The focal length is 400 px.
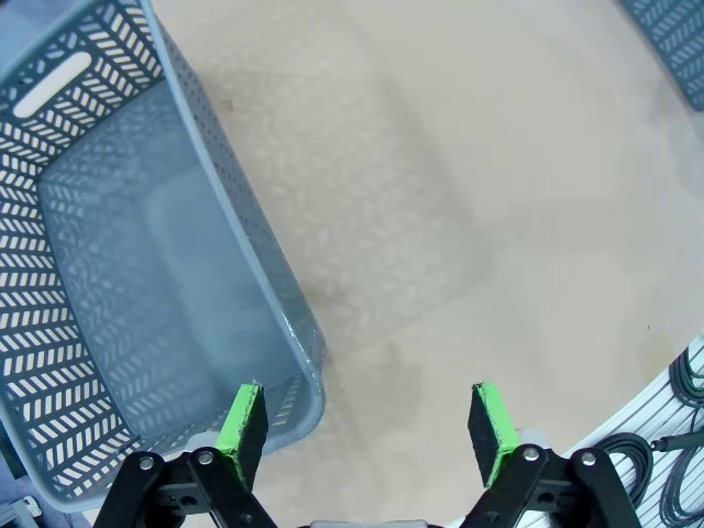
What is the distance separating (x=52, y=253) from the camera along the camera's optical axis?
0.30 meters

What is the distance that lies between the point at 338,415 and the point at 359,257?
0.407ft

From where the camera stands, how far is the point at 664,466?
1.373 feet

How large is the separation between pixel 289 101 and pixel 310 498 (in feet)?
1.09

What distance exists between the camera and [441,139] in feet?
0.98

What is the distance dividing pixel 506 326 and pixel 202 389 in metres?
0.25

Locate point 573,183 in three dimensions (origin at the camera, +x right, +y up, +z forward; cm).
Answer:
(18.7, 6.8, 29.5)

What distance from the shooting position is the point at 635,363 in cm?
28.9

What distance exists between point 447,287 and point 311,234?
0.362 feet

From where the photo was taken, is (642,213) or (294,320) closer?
(294,320)

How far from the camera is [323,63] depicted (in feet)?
1.00

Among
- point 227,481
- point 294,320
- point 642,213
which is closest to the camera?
point 227,481

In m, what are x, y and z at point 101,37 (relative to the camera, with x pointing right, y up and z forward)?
(-0.183, 0.166, 0.218)

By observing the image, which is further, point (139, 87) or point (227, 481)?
point (139, 87)

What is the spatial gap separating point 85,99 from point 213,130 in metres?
0.14

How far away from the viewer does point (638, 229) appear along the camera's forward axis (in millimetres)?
292

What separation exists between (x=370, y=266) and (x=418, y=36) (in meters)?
0.20

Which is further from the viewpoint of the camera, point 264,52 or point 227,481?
point 264,52

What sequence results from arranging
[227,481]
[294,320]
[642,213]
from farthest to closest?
[642,213] → [294,320] → [227,481]

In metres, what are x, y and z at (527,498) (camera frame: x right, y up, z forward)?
(0.040, -0.053, 0.073)

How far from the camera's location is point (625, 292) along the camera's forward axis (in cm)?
29.1

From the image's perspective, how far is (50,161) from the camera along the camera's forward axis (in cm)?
30.2

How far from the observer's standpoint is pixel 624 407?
290mm
